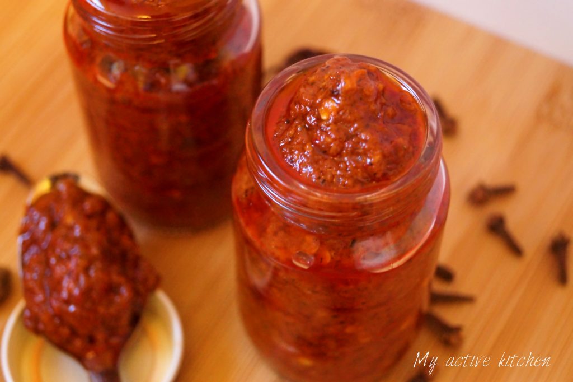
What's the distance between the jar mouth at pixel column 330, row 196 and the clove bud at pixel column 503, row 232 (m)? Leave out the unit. 0.119
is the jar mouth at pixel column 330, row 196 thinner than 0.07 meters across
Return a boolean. true
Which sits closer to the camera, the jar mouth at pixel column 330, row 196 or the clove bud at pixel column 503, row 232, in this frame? jar mouth
